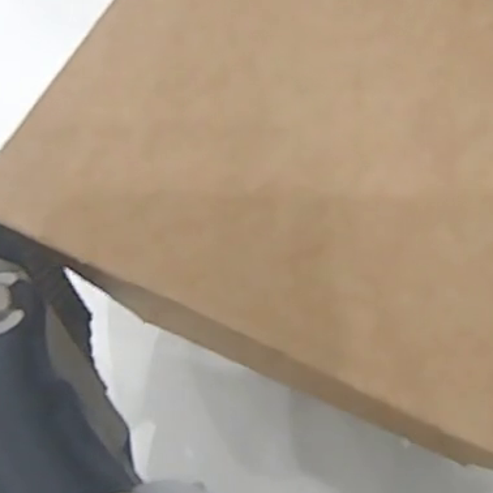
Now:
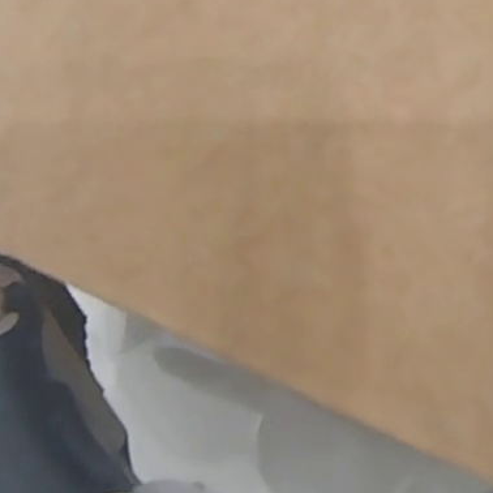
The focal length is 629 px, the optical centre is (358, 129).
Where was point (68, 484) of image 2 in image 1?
on the gripper
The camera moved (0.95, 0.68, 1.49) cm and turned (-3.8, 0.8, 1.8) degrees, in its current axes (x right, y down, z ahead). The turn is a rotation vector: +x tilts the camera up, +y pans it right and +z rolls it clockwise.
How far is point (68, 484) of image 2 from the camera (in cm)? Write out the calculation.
Match in image 1: it moves with the camera, so can't triangulate
Estimated depth ≈ 6.3 cm
